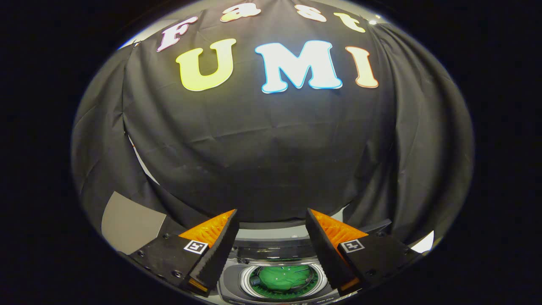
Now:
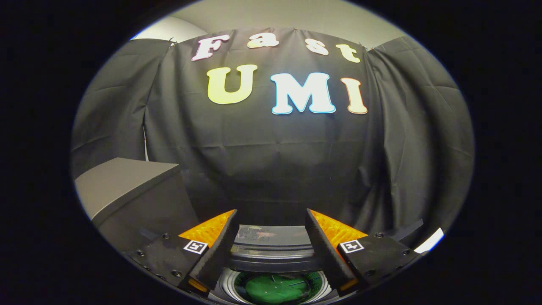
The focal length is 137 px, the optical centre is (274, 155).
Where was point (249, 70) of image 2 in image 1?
[226, 46]
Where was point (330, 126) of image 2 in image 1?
[335, 103]
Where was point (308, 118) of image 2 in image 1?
[308, 95]
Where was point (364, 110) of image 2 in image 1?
[375, 83]
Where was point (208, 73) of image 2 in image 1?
[177, 59]
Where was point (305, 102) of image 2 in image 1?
[303, 76]
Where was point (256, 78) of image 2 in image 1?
[236, 53]
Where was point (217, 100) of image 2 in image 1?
[193, 87]
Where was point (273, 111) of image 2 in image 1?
[264, 89]
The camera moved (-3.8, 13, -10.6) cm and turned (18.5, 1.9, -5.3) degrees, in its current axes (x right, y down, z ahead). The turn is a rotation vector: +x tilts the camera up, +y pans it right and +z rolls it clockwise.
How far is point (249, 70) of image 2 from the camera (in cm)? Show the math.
Match in image 1: (226, 46)
Lens distortion: too large to triangulate
Depth by eye ≈ 65.7 cm
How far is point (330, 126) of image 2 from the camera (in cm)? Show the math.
Match in image 1: (335, 103)
Lens distortion: too large to triangulate
Depth by eye ≈ 71.9 cm
